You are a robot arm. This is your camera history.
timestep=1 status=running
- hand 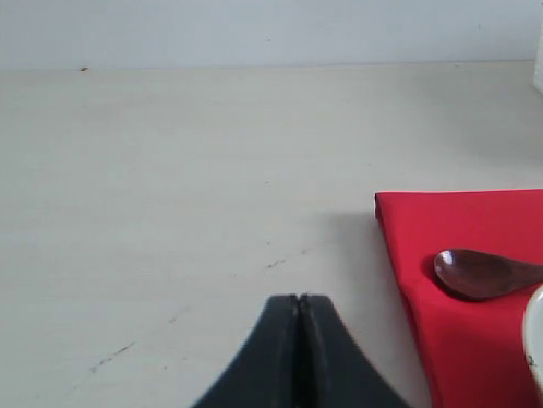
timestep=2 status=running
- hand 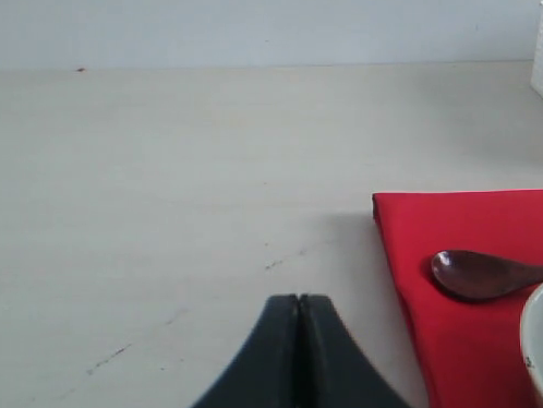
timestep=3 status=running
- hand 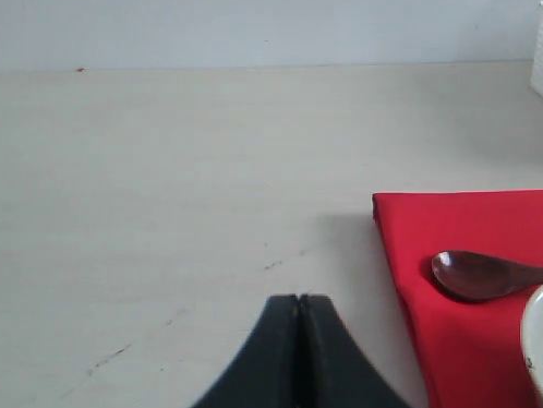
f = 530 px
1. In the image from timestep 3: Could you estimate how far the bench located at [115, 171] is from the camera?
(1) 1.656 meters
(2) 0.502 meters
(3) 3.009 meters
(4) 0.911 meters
2
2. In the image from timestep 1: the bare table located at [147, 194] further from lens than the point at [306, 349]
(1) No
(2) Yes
2
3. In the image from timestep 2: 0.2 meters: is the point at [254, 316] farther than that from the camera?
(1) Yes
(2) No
1
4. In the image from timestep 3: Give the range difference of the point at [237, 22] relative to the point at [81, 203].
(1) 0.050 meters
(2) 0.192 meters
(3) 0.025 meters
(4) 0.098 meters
2
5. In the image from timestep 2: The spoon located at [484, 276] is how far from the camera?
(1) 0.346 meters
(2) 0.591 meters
1
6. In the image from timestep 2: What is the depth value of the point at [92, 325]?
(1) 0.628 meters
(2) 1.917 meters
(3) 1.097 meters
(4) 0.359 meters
4
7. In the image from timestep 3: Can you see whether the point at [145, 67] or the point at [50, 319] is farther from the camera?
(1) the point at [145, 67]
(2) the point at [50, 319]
1
